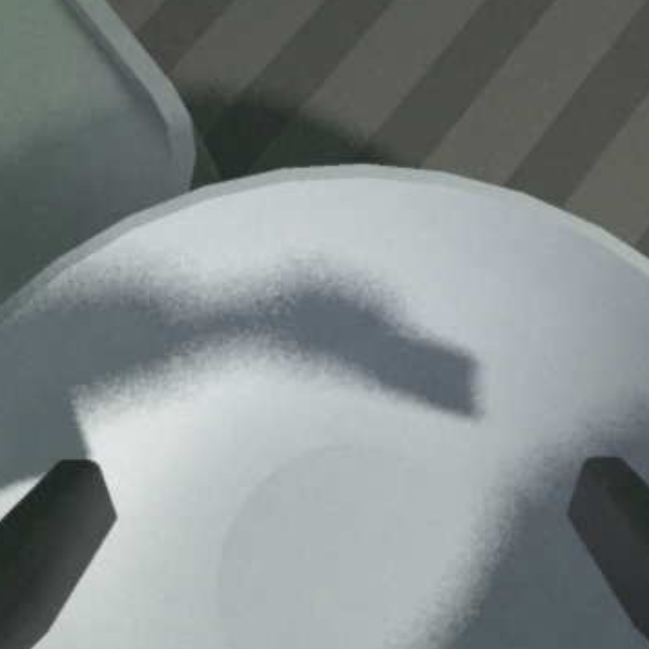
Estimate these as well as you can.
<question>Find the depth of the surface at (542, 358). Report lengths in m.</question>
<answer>roughly 0.109 m</answer>
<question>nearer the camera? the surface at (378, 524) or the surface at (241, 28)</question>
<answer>the surface at (378, 524)</answer>
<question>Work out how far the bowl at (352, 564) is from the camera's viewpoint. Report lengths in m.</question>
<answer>roughly 0.115 m</answer>
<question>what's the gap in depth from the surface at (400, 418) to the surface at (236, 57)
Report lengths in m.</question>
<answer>roughly 0.046 m</answer>
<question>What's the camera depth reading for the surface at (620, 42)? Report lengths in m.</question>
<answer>roughly 0.161 m</answer>
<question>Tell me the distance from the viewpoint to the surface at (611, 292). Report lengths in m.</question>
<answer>roughly 0.091 m</answer>
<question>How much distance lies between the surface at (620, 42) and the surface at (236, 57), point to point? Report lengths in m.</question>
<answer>roughly 0.134 m</answer>
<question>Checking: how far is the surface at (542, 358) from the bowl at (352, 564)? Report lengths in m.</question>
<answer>roughly 0.077 m</answer>
